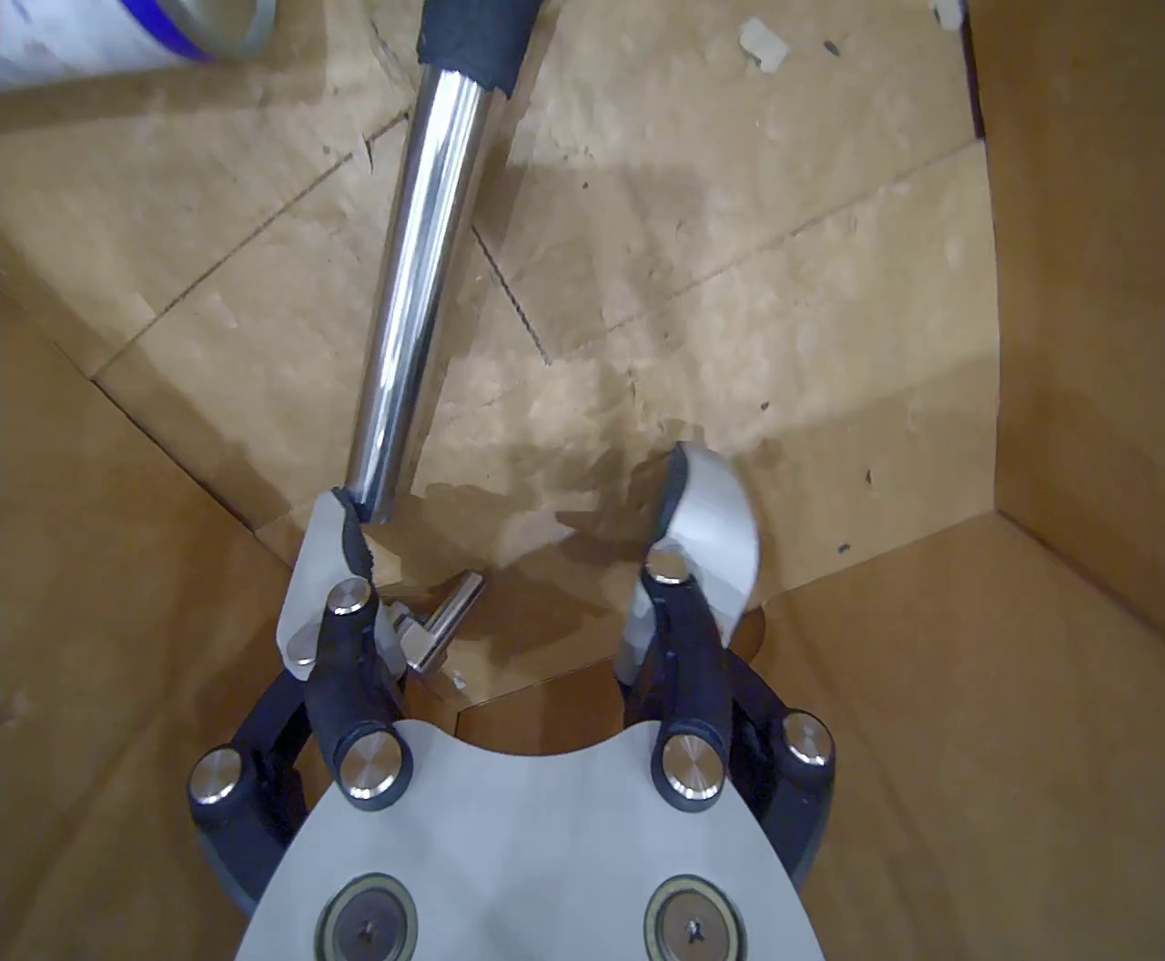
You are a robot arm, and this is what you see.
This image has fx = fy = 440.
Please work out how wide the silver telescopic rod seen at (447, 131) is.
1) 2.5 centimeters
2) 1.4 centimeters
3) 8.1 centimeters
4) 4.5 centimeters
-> 2)
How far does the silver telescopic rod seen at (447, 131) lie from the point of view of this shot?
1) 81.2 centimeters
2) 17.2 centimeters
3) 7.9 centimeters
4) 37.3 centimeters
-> 3)
